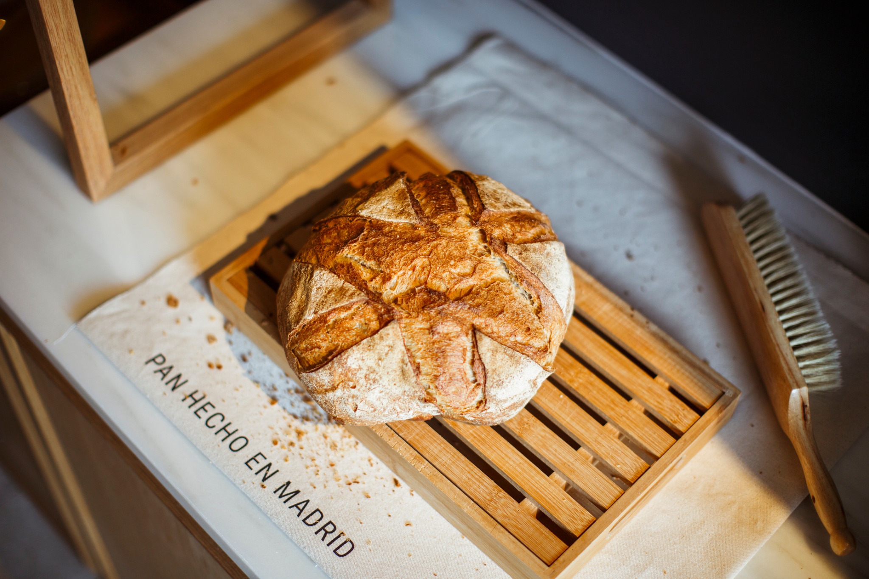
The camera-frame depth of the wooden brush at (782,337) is 85.2 cm.
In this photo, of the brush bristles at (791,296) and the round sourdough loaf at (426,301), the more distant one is the brush bristles.
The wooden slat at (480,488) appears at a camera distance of 80.0 cm.
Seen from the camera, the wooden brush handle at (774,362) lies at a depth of 84.9 cm.
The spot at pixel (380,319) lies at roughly 75.4 cm from the camera.
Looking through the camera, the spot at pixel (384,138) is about 100.8 cm away.
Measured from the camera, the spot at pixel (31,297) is 89.3 cm away.
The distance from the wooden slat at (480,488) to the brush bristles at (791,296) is 32.6 cm.
